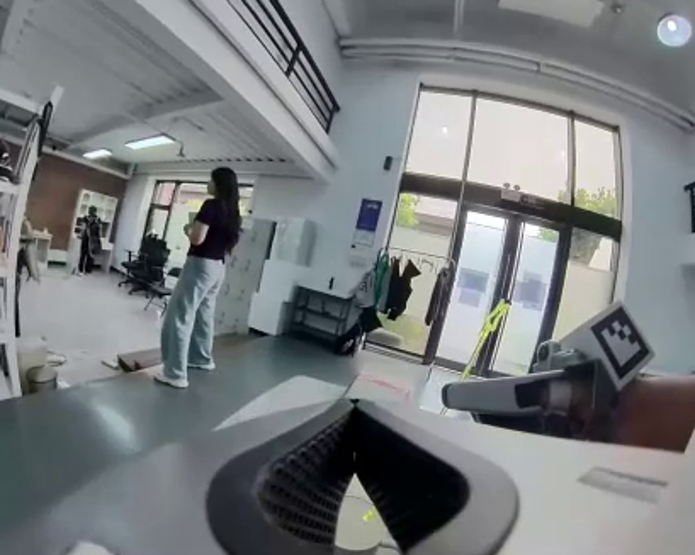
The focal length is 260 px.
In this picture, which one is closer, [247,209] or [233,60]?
[233,60]

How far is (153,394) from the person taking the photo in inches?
57.54

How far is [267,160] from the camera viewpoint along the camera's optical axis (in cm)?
404.1

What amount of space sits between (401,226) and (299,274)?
1649mm

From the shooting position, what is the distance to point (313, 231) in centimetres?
373.9

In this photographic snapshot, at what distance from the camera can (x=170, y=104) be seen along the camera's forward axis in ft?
7.41

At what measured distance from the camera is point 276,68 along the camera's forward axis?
6.412 feet

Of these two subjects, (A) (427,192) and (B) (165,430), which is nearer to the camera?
(B) (165,430)

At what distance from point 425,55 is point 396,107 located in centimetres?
101.0

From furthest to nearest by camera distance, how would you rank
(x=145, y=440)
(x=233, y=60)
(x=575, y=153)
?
1. (x=575, y=153)
2. (x=233, y=60)
3. (x=145, y=440)

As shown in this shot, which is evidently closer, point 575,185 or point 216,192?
point 216,192

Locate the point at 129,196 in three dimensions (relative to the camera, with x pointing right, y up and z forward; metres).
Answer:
(-5.228, 1.953, 4.933)

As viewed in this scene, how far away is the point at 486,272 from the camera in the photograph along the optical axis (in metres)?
3.41

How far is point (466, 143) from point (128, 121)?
16.278ft

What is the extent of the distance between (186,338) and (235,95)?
202.6 centimetres

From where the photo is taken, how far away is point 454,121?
356.1 centimetres

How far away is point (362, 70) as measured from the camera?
373.7 centimetres

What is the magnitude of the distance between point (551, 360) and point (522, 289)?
149.40 inches

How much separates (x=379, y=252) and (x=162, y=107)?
3.33 meters

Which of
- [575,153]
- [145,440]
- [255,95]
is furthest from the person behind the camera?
[575,153]

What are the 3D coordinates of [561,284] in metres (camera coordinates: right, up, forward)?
(3.025, -0.102, 3.009)

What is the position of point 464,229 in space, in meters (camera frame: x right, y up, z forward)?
(1.711, 0.695, 3.517)

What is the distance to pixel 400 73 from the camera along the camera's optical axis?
11.726ft
